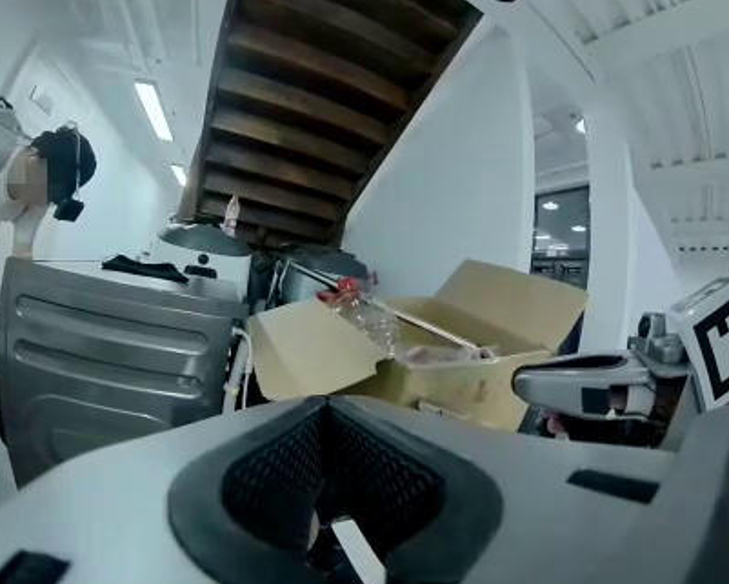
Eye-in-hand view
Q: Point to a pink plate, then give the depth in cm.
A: No pink plate in view.
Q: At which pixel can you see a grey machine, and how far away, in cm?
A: [109, 350], 39.7 centimetres
